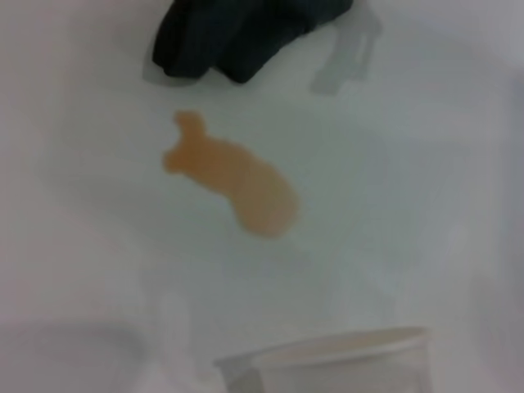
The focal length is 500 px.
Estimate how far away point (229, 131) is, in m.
0.278
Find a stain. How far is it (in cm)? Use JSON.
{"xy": [264, 201], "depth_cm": 26.8}
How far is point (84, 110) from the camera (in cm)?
26.2
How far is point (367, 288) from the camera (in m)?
0.263
